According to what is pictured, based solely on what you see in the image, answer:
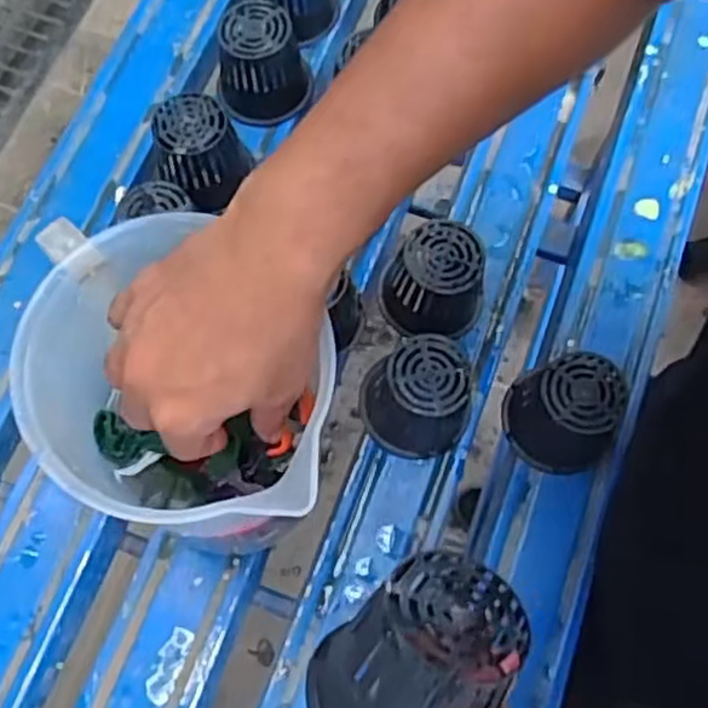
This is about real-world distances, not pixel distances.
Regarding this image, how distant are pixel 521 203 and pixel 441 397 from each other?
0.207m

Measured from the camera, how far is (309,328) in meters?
0.354

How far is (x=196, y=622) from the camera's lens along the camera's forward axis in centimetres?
53.2

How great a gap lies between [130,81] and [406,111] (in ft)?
1.377

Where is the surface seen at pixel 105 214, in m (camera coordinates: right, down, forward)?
(-0.192, -0.108, 0.633)

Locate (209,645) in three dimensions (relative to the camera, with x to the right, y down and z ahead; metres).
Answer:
(-0.094, 0.190, 0.526)

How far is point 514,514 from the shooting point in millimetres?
566

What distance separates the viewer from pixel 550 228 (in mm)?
676

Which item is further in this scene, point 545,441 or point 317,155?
point 545,441

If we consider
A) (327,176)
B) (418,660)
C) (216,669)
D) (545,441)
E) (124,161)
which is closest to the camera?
(418,660)

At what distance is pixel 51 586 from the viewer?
1.762ft

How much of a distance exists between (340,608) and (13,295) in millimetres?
334

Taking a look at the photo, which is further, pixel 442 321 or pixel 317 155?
pixel 442 321

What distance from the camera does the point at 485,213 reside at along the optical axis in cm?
65.1

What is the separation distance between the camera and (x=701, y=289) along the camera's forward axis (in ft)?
5.149

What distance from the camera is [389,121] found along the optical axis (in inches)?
13.17

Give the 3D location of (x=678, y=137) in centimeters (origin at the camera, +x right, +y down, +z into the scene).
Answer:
(26.2, -17.5, 67.9)

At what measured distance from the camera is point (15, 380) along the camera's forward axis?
36.9 cm

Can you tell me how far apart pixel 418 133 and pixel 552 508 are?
31.9 centimetres

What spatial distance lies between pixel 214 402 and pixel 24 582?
271mm

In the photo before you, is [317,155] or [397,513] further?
[397,513]

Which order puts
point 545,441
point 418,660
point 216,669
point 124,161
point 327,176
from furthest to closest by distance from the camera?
point 124,161, point 545,441, point 216,669, point 327,176, point 418,660

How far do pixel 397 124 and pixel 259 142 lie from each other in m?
0.349
